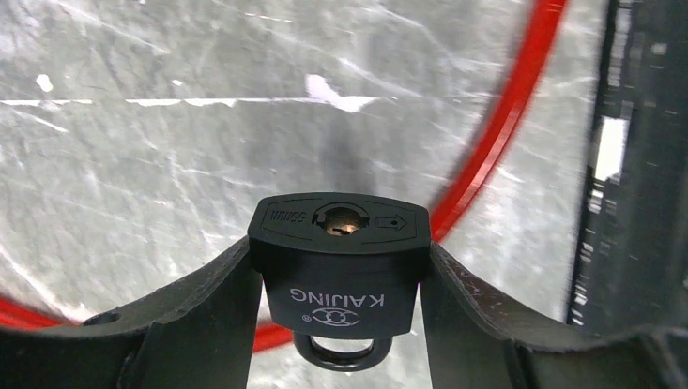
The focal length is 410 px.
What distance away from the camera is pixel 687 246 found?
0.651 ft

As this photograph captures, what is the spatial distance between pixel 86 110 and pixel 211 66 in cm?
6.4

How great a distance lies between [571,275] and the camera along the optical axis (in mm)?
208

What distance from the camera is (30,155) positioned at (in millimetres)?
201

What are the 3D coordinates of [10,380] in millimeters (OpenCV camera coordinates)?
(-35, 19, 43)

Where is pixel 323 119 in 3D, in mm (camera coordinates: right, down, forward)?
(-10, -35, 192)

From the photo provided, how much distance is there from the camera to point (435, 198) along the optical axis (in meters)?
0.200

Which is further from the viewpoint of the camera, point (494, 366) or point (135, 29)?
point (135, 29)

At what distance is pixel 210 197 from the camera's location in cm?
20.3

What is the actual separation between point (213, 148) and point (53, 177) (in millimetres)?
81

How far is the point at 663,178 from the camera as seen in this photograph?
0.192 metres

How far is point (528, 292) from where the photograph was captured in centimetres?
21.1

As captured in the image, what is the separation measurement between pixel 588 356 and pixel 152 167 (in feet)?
0.660

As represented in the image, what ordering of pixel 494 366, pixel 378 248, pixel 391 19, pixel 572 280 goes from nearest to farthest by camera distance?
pixel 494 366 < pixel 378 248 < pixel 391 19 < pixel 572 280

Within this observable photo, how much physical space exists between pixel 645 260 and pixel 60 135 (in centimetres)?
29.9

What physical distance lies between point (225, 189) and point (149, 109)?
0.166ft

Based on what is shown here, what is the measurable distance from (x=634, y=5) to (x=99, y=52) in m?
0.242

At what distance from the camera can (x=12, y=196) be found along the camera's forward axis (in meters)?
0.206

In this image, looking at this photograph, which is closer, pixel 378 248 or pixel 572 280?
pixel 378 248

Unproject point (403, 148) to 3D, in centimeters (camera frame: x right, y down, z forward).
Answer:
(2.9, -2.2, 19.4)

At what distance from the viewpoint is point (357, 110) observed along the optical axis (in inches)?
7.50

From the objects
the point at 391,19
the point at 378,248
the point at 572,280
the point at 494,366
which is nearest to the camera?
the point at 494,366

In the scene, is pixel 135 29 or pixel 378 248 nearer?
pixel 378 248
